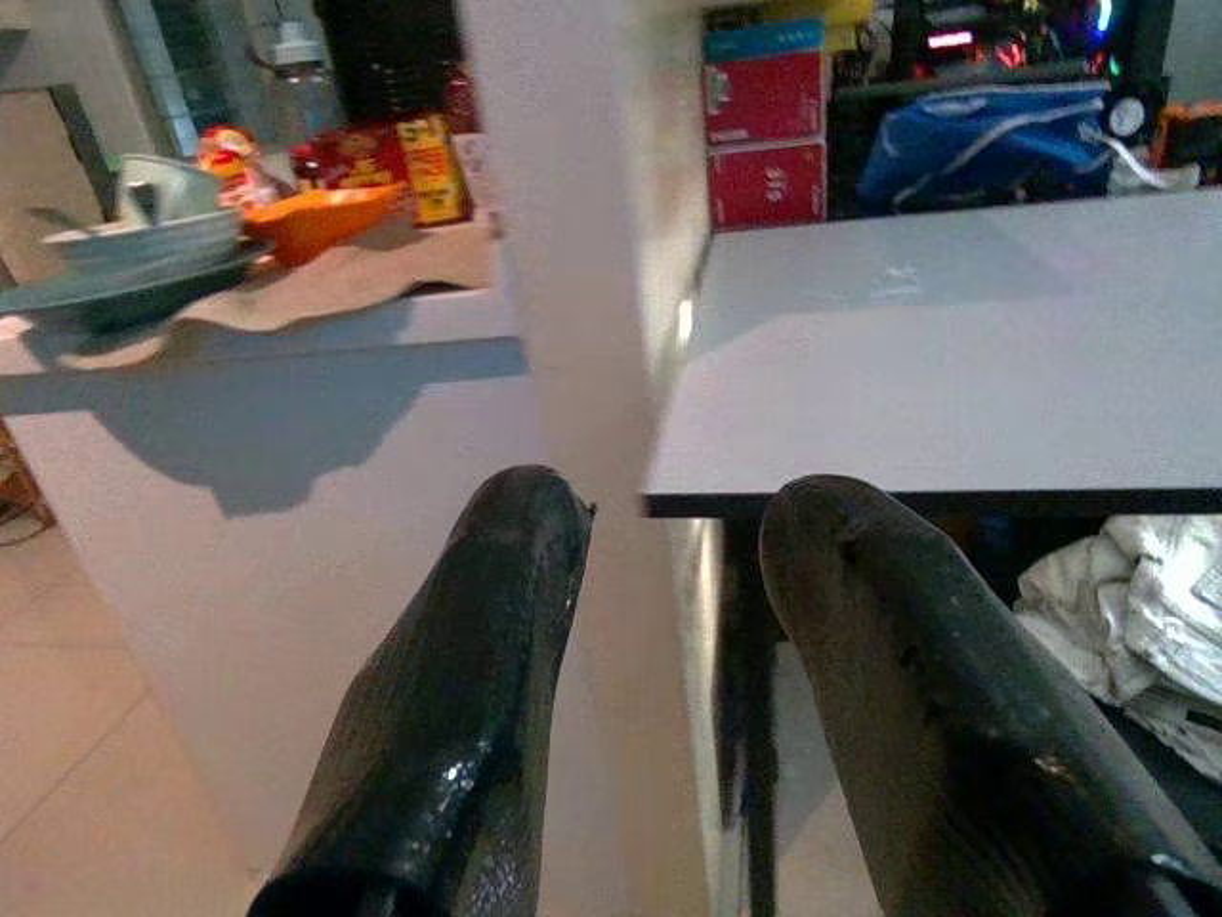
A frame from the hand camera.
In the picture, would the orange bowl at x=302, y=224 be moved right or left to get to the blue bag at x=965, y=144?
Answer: right
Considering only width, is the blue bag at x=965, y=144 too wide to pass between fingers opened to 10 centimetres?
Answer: yes
